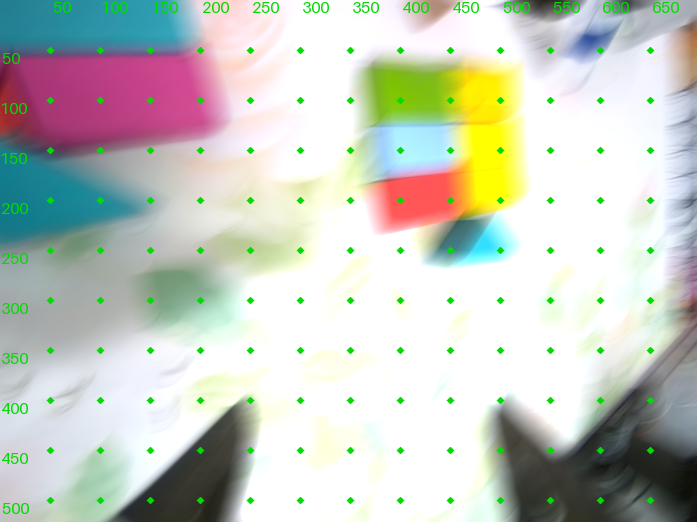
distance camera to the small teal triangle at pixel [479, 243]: 19 cm.
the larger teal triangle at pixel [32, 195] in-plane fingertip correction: Left 11 cm, then up 6 cm.
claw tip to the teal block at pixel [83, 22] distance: 17 cm.
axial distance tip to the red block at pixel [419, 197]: 12 cm.
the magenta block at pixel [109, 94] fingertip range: 15 cm.
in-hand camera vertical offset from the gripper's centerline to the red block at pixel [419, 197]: Up 3 cm.
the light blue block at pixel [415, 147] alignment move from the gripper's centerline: Right 3 cm, then up 6 cm.
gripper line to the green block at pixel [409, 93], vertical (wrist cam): Up 9 cm.
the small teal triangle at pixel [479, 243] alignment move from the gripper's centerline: Right 7 cm, then up 1 cm.
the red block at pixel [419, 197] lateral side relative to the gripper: Right.
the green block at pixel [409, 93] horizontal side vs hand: Right.
